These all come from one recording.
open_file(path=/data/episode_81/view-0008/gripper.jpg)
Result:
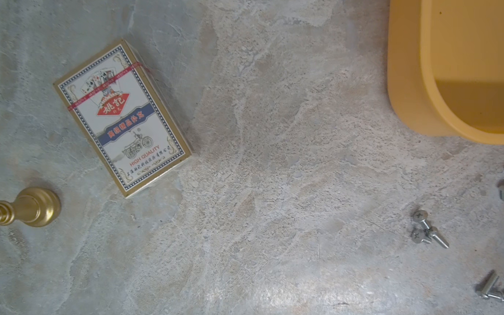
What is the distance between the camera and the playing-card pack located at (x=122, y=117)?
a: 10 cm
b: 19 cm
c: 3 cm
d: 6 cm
b

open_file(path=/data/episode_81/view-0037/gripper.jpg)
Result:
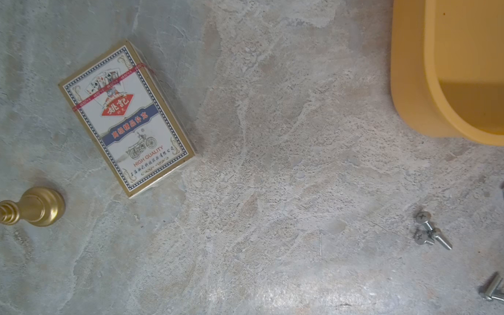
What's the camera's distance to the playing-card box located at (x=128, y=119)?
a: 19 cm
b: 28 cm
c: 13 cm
a

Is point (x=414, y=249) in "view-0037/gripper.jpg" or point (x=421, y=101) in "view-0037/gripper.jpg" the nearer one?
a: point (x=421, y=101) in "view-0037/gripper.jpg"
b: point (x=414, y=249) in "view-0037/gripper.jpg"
a

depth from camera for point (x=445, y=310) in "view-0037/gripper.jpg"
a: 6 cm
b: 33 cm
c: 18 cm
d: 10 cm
c

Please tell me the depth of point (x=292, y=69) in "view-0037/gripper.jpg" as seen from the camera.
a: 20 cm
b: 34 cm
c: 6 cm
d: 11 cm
a

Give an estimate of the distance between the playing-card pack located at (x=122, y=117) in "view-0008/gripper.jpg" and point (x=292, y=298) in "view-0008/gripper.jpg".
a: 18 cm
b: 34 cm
a

